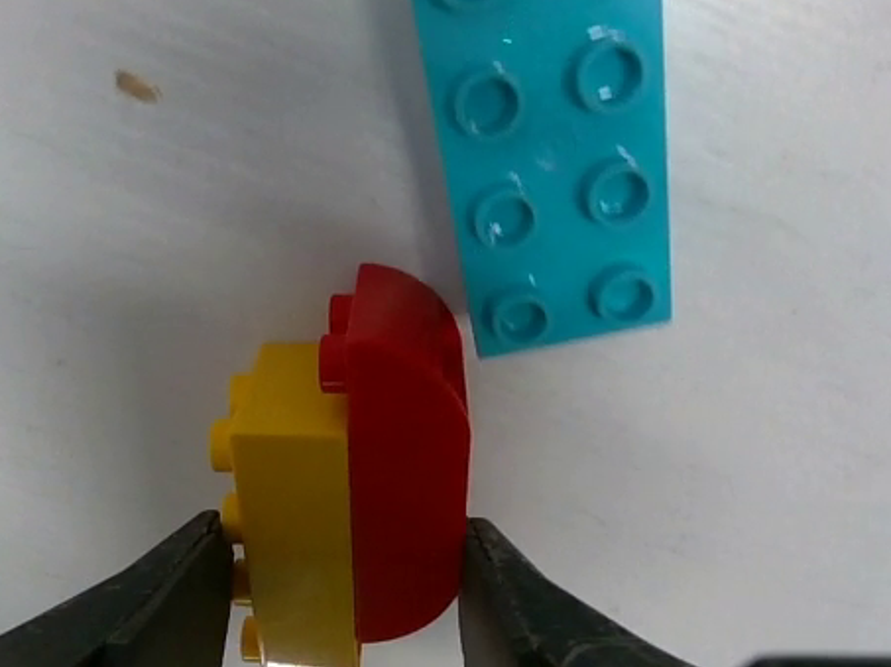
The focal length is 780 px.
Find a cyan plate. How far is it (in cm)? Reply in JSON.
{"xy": [541, 56], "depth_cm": 10.1}
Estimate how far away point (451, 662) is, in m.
0.196
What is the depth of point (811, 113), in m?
0.122
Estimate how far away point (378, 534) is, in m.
0.131
